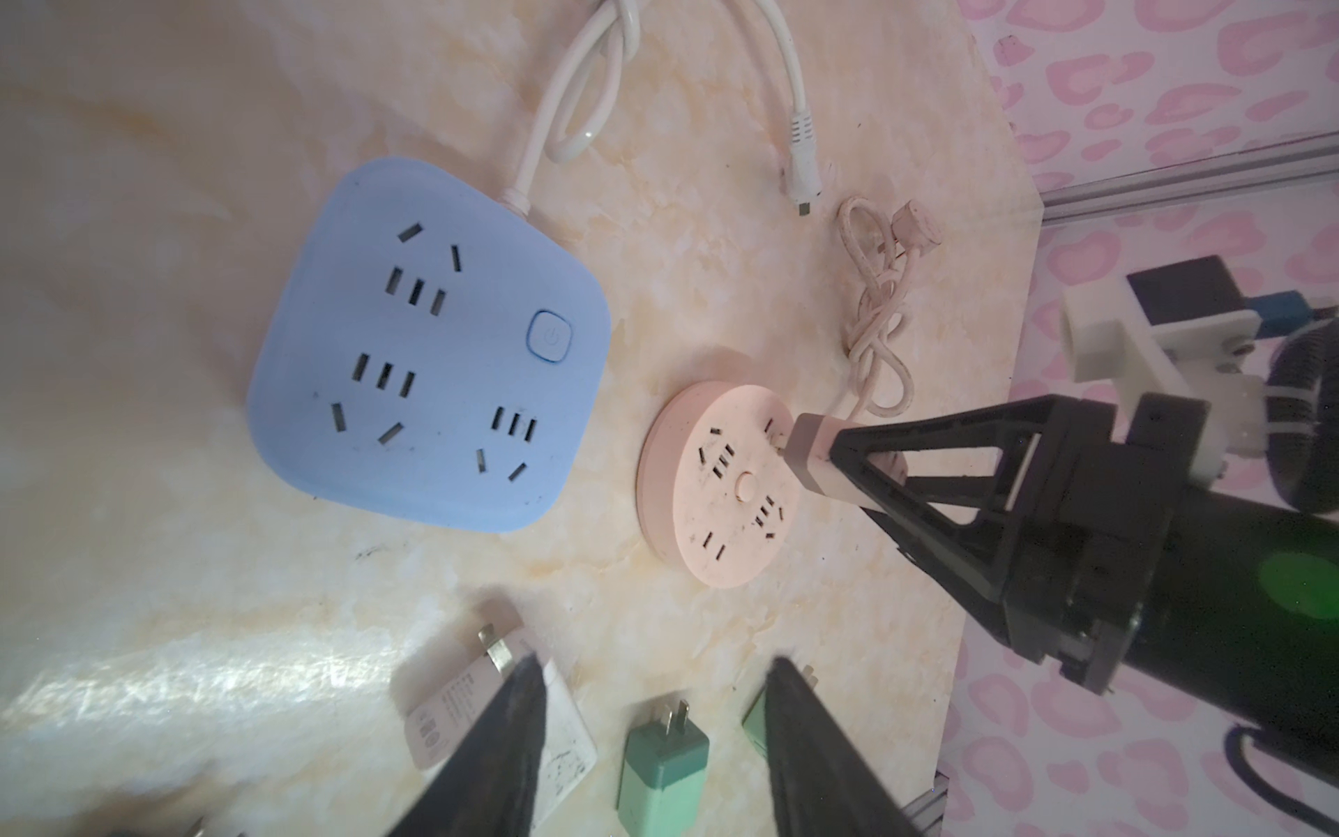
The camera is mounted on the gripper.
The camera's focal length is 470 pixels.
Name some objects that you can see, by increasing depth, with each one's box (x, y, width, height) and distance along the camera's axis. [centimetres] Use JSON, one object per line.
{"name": "white charger", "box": [405, 625, 193, 201], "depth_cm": 16.7}
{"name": "green charger", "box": [616, 701, 93, 136], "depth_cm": 23.0}
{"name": "pink round power strip", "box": [637, 382, 164, 206], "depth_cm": 23.0}

